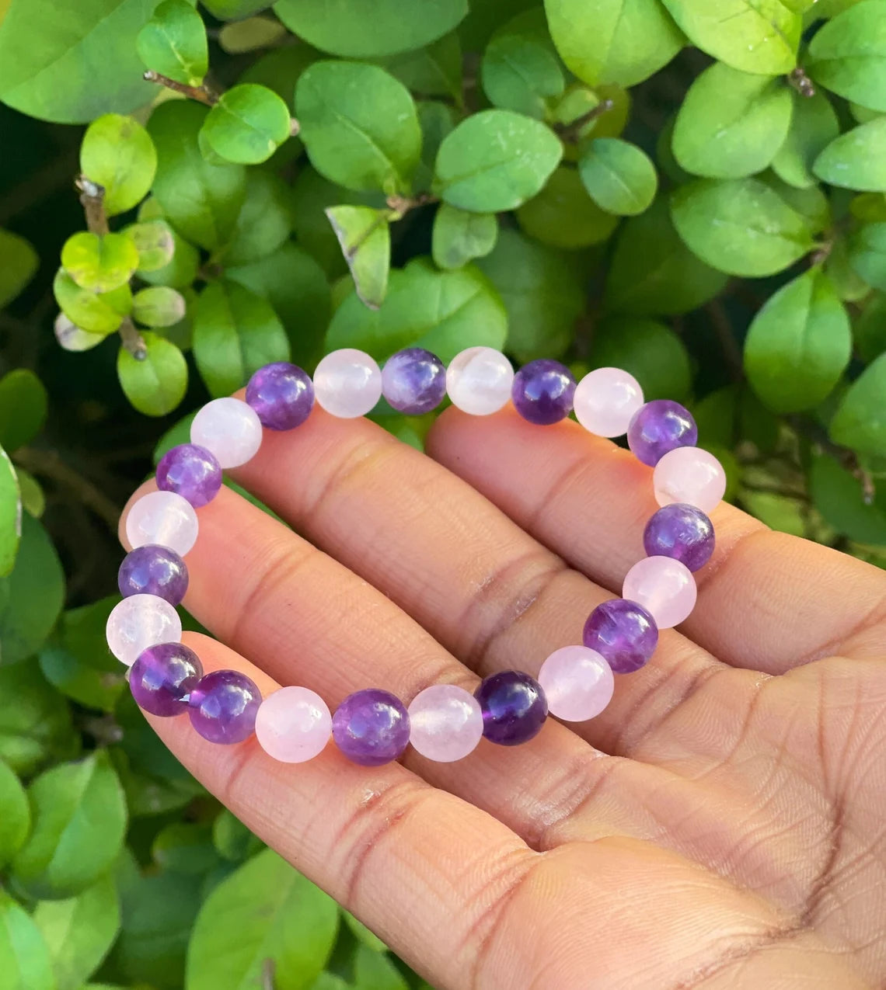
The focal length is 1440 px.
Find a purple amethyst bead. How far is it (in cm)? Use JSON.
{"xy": [371, 727], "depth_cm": 15.1}
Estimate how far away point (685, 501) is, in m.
0.175
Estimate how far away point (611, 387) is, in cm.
18.1
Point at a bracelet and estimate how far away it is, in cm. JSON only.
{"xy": [434, 704], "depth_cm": 15.5}
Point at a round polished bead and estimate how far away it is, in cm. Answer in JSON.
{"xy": [294, 724], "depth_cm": 15.1}
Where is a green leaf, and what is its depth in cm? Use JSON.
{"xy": [423, 314], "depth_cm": 17.8}
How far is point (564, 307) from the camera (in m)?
0.191
